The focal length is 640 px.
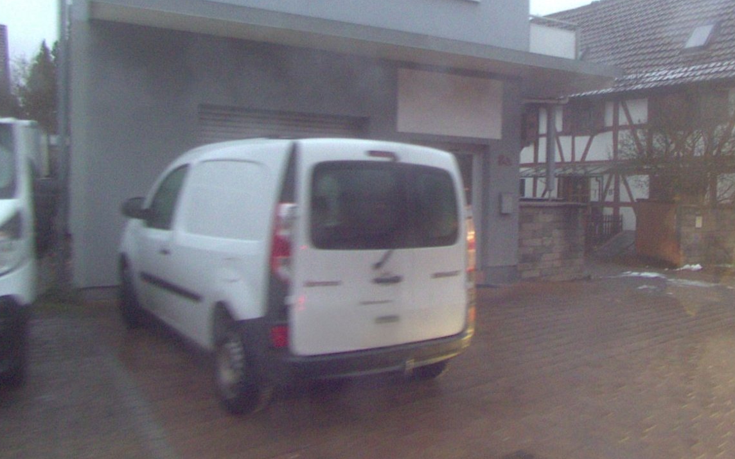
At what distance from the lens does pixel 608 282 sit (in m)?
11.0

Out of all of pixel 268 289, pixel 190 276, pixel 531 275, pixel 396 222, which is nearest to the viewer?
pixel 268 289

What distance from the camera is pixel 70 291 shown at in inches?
301

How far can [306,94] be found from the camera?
8656mm

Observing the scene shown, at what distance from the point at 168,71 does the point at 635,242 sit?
1416 centimetres

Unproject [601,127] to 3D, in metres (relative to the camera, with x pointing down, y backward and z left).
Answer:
(-3.06, -19.39, -7.31)

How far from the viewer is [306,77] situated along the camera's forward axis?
340 inches

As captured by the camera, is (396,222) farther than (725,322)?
No

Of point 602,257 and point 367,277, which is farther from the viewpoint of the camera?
point 602,257

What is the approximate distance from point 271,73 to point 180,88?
3.83ft

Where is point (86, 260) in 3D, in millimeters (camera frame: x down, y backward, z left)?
(341, -7638, 3230)

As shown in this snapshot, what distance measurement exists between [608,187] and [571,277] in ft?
29.7

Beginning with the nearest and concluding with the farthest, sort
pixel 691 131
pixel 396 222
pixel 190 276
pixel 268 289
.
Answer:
pixel 268 289 → pixel 396 222 → pixel 190 276 → pixel 691 131

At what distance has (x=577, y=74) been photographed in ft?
33.4

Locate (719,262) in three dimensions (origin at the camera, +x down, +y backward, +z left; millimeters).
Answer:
(714, -13957, -7977)

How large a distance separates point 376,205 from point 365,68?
209 inches

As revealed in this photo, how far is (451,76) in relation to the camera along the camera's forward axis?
379 inches

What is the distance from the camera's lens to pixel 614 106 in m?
19.0

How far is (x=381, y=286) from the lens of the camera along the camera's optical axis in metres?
4.11

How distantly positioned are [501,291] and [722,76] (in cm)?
1095

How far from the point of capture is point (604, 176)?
19.3 metres

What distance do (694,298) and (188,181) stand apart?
796 cm

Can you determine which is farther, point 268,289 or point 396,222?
point 396,222
